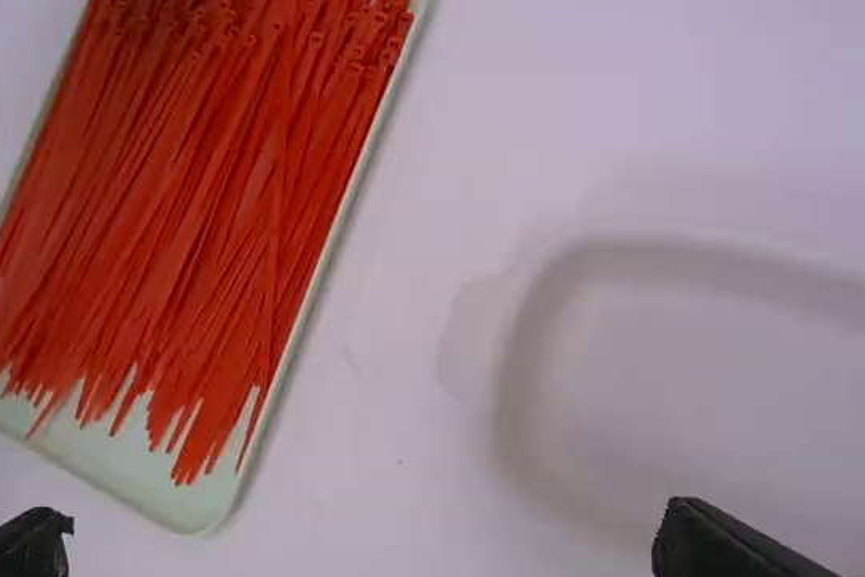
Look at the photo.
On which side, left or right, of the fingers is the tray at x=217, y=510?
left
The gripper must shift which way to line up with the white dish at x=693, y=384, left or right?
right
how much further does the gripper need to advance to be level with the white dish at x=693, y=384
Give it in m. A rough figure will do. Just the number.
0.17
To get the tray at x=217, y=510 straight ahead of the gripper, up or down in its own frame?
down
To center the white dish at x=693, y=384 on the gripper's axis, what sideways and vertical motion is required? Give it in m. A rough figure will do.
0.15 to the right / 0.08 down
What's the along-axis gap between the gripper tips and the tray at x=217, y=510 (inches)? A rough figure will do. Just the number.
8
